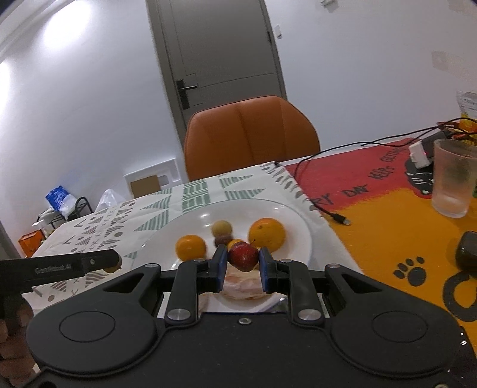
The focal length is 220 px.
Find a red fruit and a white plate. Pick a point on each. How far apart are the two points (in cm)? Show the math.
Red fruit: pixel (242, 255), depth ≈ 12.4 cm
White plate: pixel (241, 213), depth ≈ 30.8 cm
Offset across the image ≈ 1.1 cm
Depth offset = 30.8 − 12.4 = 18.4 cm
Straight-line distance = √(offset across the image² + depth offset²) = √(1.1² + 18.4²) = 18.4 cm
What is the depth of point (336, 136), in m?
1.131
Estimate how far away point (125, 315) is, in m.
0.050
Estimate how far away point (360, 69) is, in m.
0.721
